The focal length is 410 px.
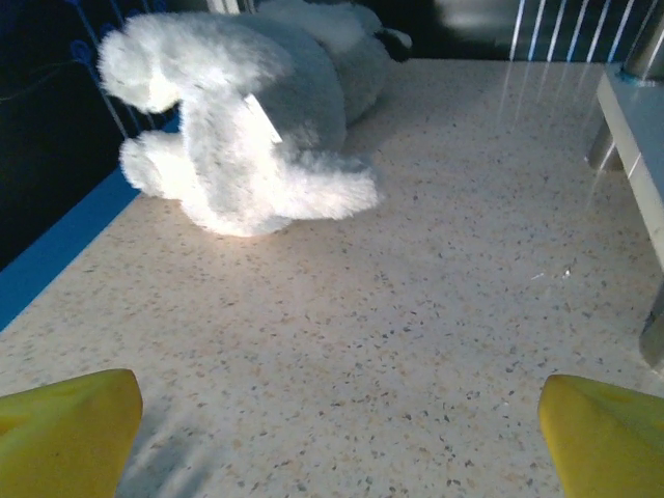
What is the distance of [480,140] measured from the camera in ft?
1.085

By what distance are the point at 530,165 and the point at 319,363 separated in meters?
0.218

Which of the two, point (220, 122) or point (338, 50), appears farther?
point (338, 50)

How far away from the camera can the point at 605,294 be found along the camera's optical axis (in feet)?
0.714

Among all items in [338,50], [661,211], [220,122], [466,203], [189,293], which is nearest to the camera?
[661,211]

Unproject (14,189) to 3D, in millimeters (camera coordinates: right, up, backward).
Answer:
(-246, 46, -309)

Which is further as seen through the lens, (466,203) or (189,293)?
(466,203)

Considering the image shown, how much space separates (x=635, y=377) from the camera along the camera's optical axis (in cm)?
18.5

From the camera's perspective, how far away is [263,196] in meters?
0.232

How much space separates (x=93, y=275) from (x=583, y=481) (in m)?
0.288

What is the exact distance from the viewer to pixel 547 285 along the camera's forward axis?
226 millimetres

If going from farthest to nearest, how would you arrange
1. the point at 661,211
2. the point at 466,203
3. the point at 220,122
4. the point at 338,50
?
the point at 338,50 > the point at 466,203 > the point at 220,122 > the point at 661,211

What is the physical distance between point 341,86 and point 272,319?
0.188 metres

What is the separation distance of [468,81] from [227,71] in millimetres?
287

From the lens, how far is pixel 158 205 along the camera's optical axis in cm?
31.8

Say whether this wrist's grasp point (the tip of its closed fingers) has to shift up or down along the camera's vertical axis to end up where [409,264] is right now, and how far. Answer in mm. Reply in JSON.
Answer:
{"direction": "up", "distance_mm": 25}

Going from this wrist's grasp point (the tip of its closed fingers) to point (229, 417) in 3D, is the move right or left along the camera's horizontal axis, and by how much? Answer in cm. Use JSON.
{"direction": "left", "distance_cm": 5.1}

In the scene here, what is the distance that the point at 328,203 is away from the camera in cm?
22.1

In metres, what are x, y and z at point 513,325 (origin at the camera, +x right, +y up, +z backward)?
(0.095, -0.040, -0.211)

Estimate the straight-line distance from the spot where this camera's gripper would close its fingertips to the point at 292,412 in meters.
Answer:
0.110

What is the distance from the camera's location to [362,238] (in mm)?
268

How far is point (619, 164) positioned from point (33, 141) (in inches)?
17.34

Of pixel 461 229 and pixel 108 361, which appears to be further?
pixel 461 229

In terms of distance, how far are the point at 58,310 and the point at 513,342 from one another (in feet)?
0.886

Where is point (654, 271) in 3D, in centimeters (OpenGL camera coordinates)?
(18.1, -1.3, -22.4)

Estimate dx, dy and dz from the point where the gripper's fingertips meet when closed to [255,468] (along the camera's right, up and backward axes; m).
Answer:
(-0.035, -0.063, -0.083)

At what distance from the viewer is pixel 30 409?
2.81 inches
